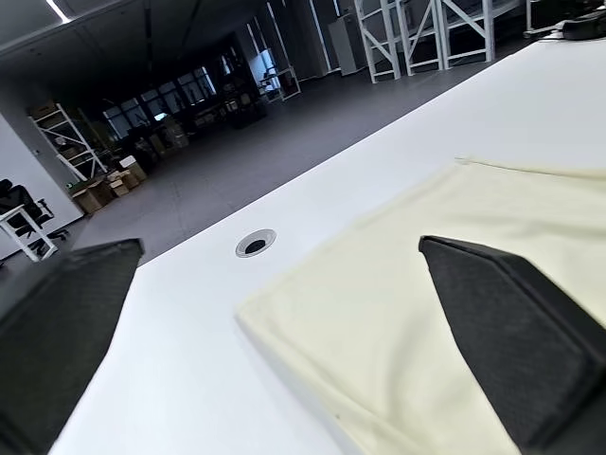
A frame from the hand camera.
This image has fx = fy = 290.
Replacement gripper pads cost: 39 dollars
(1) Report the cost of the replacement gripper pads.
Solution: The replacement gripper pads cost 39 dollars.
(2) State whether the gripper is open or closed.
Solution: Open
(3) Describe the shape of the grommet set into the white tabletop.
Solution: The grommet is round, with a dark opening in it.
(4) Give me the depth of the spot at (379, 294).
Solution: 263 millimetres
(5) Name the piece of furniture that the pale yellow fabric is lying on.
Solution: A white table
(6) the surface at (254, 345) or the surface at (60, 405) nearer to camera
Solution: the surface at (60, 405)
